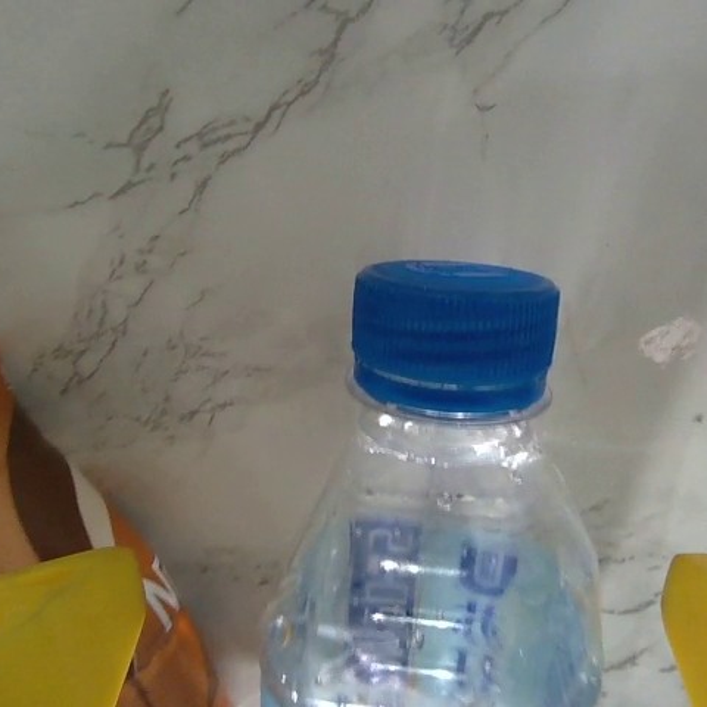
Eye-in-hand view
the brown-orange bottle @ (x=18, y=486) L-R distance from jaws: Left 7.2 cm
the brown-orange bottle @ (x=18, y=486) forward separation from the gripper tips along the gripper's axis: 1.7 cm
